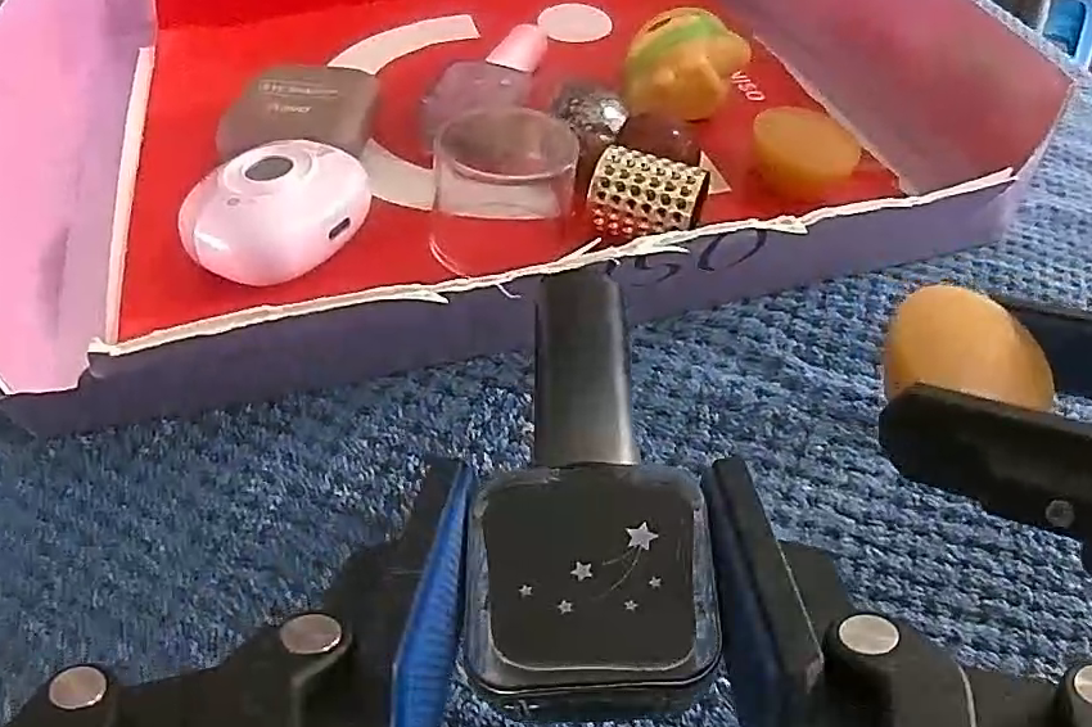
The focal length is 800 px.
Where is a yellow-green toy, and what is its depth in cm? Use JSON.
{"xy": [685, 62], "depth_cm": 25.7}
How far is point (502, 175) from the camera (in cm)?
23.0
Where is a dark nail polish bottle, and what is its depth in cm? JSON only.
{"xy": [589, 592], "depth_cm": 9.9}
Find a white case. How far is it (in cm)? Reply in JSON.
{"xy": [274, 213], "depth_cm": 18.7}
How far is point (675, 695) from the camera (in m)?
0.092
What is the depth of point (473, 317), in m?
0.170
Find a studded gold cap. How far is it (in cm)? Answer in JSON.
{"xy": [650, 194], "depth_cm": 21.4}
